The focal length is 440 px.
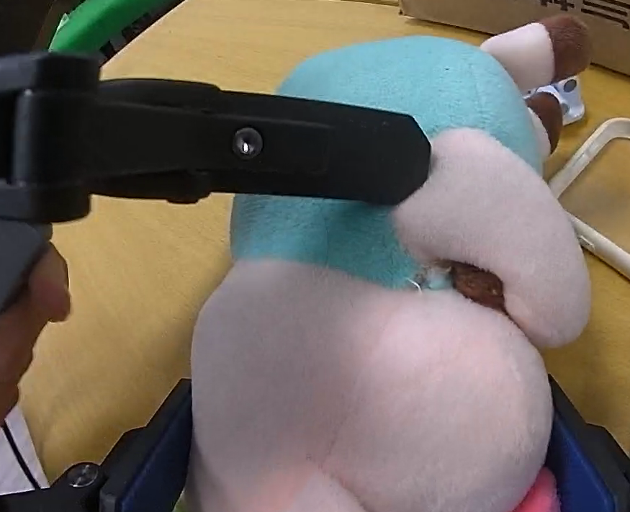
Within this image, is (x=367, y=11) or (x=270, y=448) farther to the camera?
(x=367, y=11)

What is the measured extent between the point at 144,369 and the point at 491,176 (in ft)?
0.652

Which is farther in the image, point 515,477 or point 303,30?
point 303,30

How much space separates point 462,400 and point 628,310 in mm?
114

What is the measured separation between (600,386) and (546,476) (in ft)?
0.246

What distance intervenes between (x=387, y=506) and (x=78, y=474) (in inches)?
2.45

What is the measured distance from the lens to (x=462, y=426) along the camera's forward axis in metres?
0.074

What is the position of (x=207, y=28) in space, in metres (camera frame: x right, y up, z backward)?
(-0.132, 0.263, -0.459)

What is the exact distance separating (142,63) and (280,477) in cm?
52.9

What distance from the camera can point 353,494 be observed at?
74 mm

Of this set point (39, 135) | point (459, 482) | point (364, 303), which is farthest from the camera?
point (364, 303)

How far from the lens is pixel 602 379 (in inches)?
5.22

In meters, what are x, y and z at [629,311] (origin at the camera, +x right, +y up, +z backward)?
(0.122, -0.022, -0.140)

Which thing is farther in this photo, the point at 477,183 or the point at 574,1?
the point at 574,1

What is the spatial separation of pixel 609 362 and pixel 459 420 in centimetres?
10.1

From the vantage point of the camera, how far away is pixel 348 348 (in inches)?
3.39

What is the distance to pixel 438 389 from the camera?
7.8cm

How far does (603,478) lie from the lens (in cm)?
6.0

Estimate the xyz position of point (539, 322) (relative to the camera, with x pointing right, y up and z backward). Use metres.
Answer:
(0.048, -0.014, -0.085)

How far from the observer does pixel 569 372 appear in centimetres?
14.0

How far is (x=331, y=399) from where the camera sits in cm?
8.2

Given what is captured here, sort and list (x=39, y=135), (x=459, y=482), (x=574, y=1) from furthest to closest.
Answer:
(x=574, y=1) → (x=459, y=482) → (x=39, y=135)

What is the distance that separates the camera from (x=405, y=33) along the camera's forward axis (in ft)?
0.973
